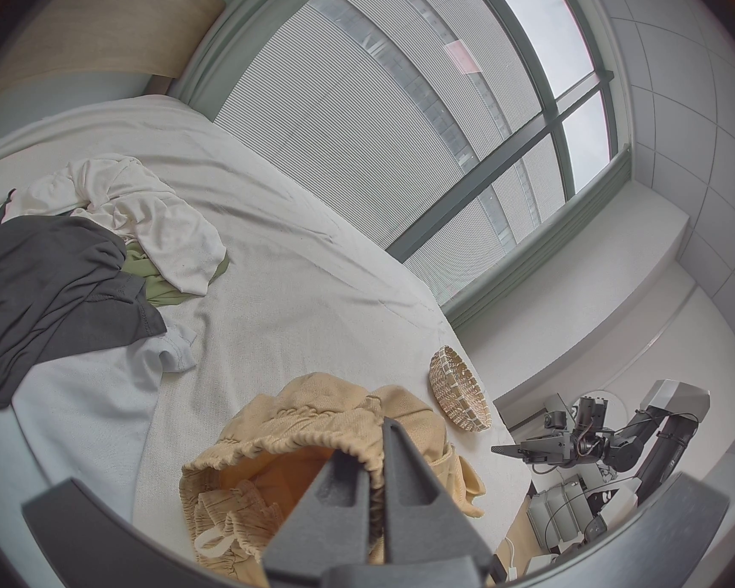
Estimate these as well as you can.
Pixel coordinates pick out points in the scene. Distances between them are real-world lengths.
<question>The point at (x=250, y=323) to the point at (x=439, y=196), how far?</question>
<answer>1.46m</answer>
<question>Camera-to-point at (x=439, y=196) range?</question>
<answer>1.39m</answer>
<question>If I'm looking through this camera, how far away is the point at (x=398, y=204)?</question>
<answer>1.37m</answer>
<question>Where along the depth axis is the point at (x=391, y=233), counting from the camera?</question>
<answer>1.50m</answer>
